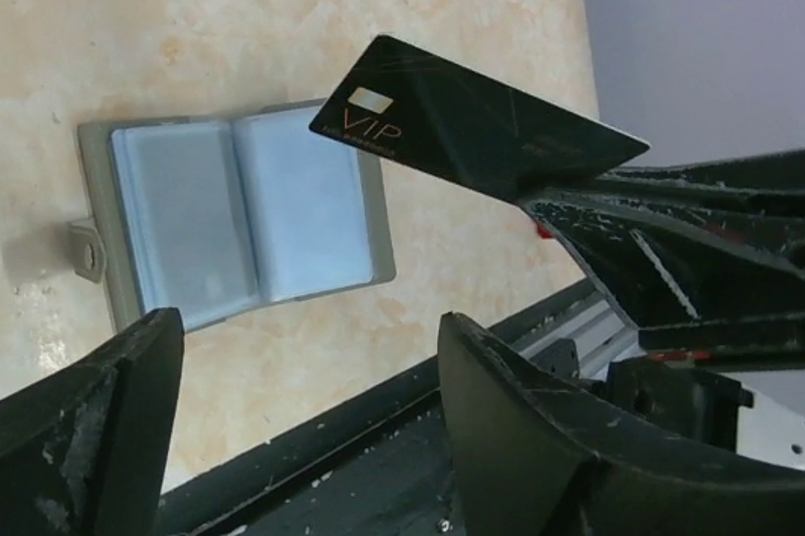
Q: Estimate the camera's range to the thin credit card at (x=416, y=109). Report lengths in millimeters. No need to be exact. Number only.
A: 186
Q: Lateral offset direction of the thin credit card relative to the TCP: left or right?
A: right
